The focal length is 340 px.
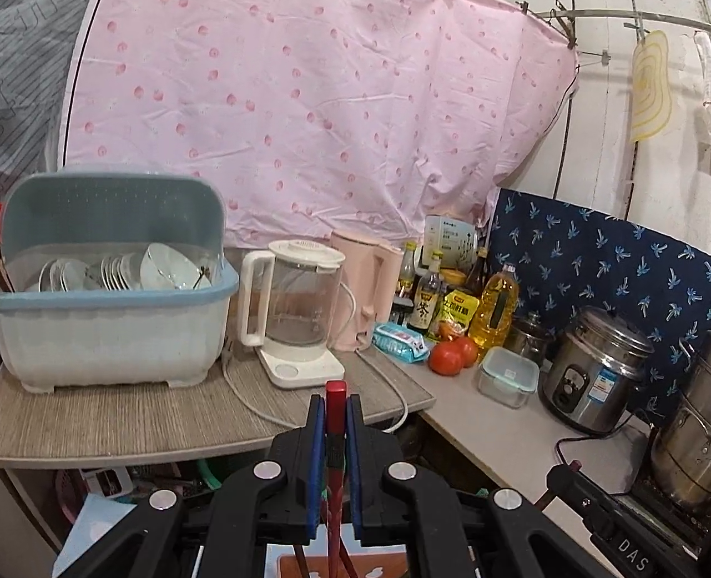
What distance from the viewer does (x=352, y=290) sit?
2.244 ft

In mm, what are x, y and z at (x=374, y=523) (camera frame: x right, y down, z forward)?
(5, 51, 61)

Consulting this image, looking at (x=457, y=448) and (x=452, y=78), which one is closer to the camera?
(x=457, y=448)

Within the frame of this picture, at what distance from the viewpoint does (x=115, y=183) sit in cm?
41.6

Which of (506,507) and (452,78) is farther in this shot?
(452,78)

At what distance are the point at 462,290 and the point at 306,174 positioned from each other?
1.790ft

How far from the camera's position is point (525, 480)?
0.469m

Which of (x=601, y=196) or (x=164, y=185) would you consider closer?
(x=164, y=185)

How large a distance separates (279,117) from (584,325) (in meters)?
0.807

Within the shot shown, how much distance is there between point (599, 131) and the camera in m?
0.865

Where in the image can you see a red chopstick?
(333, 488)

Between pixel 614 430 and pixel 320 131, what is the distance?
40.50 inches

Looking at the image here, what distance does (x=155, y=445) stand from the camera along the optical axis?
13.76 inches

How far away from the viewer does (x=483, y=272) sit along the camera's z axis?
1.041 m

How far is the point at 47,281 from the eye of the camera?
1.236 feet

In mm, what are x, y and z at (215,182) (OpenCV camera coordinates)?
(-275, -217, 620)

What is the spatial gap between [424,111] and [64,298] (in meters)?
0.934

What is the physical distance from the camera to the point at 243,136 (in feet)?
2.010
